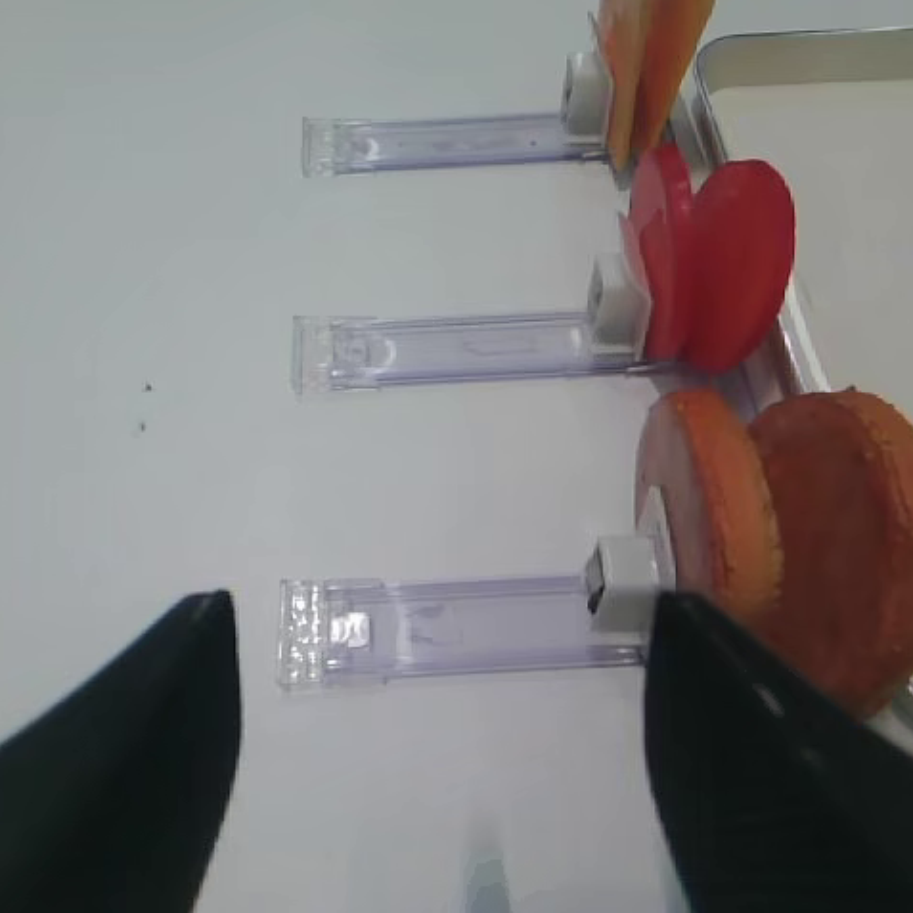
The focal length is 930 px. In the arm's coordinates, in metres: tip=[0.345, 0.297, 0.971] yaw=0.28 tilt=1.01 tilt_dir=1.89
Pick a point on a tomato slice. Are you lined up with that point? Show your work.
Tomato slice: pixel (745, 205)
Spot straight below the gripper: (478, 900)
Gap right in the picture: about 0.109 m
Gap up in the picture: about 0.220 m
Picture right, in the arm's axes = (cos(yaw), sin(yaw)) = (cos(0.28), sin(0.28)) = (0.961, 0.276)
Picture up, in the arm's axes = (-sin(yaw), cos(yaw)) = (-0.276, 0.961)
Move = gap right * picture right + gap up * picture up = 0.109 * (0.961, 0.276) + 0.220 * (-0.276, 0.961) = (0.044, 0.242) m
Goal = tip + move = (0.345, 0.297) + (0.044, 0.242) = (0.389, 0.539) m
Distance to move = sqrt(0.044^2 + 0.242^2) = 0.246 m
Lined up (within 0.02 m)? 0.246 >= 0.02, so no
